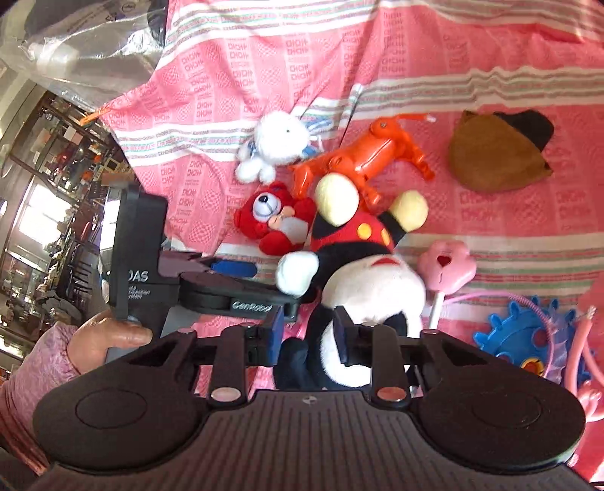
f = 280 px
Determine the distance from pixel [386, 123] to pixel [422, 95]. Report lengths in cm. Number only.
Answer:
12.4
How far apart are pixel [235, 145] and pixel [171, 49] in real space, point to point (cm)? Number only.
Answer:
22.2
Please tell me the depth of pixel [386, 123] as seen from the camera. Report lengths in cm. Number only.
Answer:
27.2
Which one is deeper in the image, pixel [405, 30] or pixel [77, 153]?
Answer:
pixel [77, 153]
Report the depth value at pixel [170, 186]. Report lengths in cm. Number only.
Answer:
50.2
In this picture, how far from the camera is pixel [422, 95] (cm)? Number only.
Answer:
33.1
